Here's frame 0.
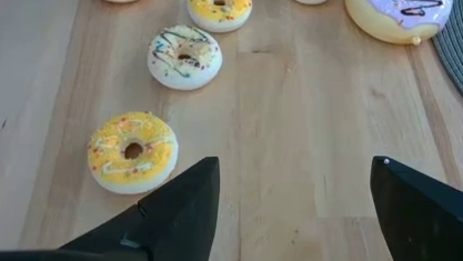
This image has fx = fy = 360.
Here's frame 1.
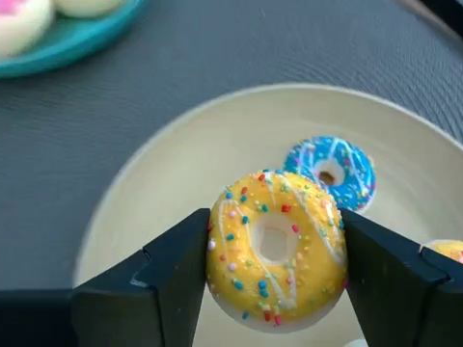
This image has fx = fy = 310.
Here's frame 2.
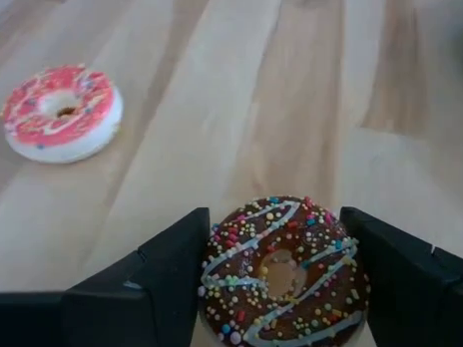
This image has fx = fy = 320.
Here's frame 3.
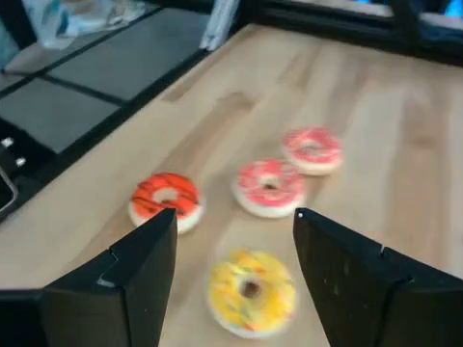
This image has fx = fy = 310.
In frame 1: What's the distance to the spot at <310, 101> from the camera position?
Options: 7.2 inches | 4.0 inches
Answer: 7.2 inches
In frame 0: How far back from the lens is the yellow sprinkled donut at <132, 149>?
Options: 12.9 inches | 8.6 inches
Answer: 8.6 inches
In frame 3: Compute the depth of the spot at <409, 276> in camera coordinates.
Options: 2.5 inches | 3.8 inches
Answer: 2.5 inches
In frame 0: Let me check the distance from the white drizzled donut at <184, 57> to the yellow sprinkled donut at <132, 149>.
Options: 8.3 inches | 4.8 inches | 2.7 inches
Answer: 2.7 inches
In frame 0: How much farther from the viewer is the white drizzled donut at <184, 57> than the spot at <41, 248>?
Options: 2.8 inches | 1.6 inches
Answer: 1.6 inches
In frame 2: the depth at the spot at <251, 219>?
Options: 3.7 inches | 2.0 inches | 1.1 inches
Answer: 3.7 inches
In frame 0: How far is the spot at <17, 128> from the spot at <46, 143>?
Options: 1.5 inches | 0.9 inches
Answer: 0.9 inches
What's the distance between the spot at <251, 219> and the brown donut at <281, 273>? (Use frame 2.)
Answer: 0.7 inches.
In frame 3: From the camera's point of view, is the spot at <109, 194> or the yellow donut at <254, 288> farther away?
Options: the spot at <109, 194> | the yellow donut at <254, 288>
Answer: the spot at <109, 194>
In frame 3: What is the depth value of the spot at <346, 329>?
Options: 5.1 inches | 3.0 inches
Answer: 3.0 inches
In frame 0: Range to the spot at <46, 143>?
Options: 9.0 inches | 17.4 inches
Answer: 9.0 inches
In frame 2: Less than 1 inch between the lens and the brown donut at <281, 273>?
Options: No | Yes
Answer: No
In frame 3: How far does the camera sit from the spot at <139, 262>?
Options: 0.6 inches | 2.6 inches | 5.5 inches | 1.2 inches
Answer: 2.6 inches
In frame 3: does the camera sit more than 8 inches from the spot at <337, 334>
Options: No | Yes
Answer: No
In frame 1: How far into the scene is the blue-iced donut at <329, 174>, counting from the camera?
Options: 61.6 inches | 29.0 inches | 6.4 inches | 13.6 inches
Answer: 6.4 inches
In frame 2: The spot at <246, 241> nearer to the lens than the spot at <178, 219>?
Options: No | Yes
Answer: Yes
